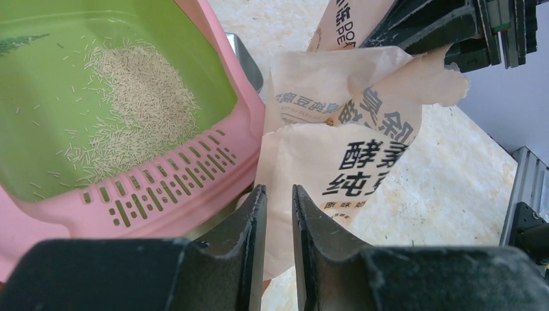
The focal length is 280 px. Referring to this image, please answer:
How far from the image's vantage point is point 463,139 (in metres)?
0.627

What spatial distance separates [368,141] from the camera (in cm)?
14.8

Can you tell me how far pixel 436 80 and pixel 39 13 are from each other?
0.471 meters

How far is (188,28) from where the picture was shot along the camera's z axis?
1.228 feet

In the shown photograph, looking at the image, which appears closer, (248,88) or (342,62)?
(342,62)

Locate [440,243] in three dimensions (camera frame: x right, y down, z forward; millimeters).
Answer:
(265, 144, 454)

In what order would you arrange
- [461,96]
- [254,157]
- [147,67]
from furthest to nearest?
[147,67] → [254,157] → [461,96]

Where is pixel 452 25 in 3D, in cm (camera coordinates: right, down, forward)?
(9.2, -6.9, 14.7)

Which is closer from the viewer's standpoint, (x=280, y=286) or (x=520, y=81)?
(x=280, y=286)

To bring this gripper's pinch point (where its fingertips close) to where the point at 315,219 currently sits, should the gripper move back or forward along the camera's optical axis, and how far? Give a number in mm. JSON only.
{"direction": "back", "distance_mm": 50}

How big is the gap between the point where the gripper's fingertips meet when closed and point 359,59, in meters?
0.088

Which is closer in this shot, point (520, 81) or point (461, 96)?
point (461, 96)

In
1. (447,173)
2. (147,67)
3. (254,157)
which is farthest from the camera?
(447,173)

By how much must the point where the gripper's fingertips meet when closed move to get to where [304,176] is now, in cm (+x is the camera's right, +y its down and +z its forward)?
(1.4, -0.8, 0.2)

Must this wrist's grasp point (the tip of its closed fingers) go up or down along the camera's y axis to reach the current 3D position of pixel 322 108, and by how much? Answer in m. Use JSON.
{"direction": "up", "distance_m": 0.047}

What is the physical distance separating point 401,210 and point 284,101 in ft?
1.241

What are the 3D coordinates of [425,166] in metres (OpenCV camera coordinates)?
(0.280, 0.022, 0.532)

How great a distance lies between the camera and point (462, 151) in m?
0.603

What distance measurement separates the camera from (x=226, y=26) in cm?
51.3

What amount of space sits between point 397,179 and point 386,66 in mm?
367

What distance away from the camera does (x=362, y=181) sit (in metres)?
0.168

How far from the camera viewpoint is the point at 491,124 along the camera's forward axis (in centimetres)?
73.4

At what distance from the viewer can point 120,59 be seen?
1.262 ft

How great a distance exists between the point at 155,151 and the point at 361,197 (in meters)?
0.265

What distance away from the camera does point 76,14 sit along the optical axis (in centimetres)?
38.4

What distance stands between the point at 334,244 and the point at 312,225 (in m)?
0.019

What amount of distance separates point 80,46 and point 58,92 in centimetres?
8.1
